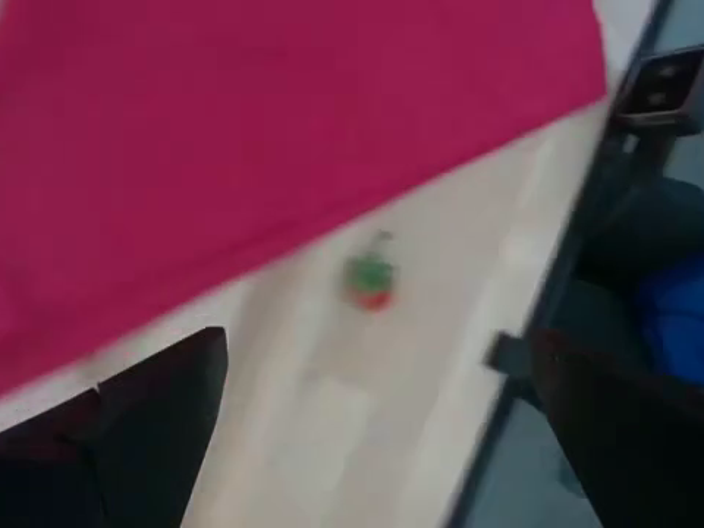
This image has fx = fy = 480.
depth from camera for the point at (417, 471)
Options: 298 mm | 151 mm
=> 298 mm
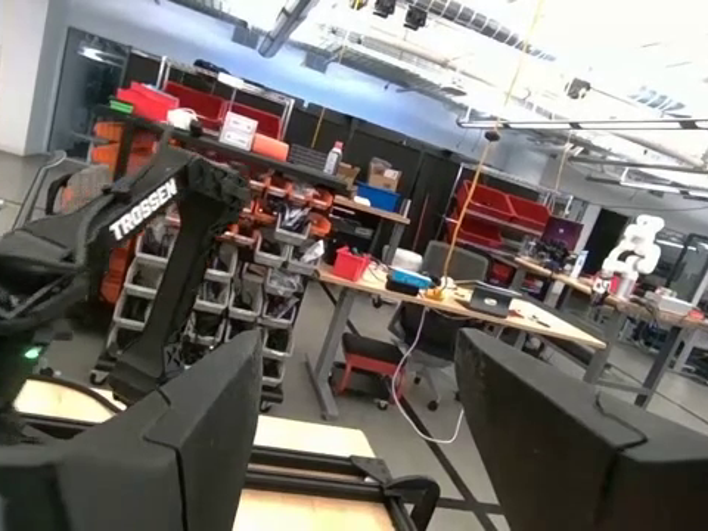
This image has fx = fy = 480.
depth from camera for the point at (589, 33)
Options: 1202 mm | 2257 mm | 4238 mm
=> 4238 mm
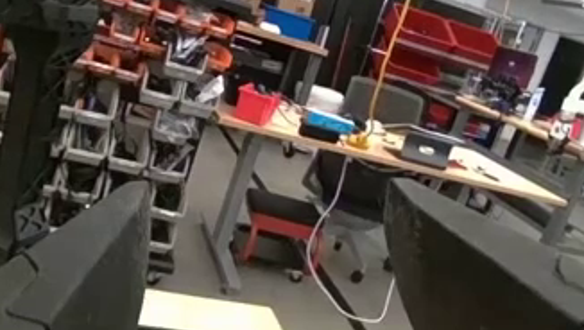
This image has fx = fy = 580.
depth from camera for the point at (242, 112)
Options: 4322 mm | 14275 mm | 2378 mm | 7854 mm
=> 2378 mm
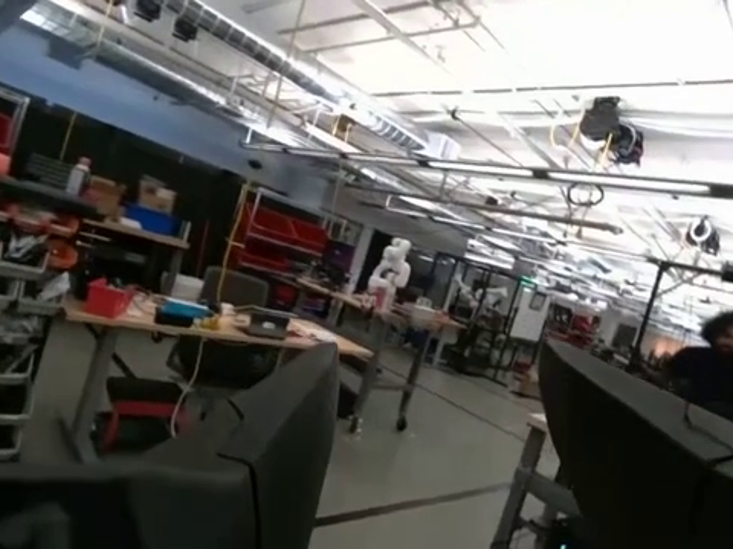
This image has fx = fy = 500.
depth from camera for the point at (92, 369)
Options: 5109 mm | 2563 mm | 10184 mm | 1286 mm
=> 2563 mm
